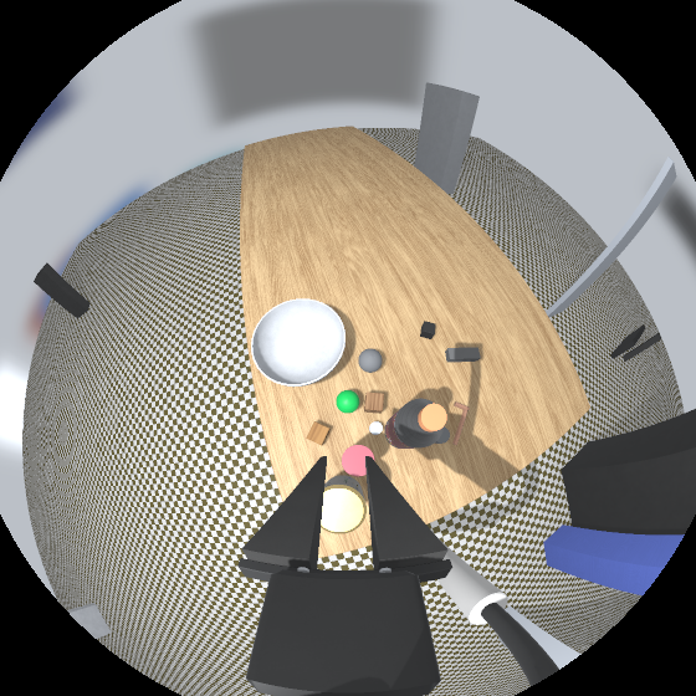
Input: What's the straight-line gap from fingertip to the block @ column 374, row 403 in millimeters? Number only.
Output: 216
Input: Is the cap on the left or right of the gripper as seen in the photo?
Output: right
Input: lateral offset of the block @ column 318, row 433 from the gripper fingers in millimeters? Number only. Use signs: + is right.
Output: -47
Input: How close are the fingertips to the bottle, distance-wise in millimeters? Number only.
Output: 118
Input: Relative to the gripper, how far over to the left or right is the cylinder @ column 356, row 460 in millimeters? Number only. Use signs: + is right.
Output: +12
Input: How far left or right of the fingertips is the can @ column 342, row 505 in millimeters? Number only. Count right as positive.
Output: -5
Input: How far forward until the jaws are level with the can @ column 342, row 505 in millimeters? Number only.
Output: 48
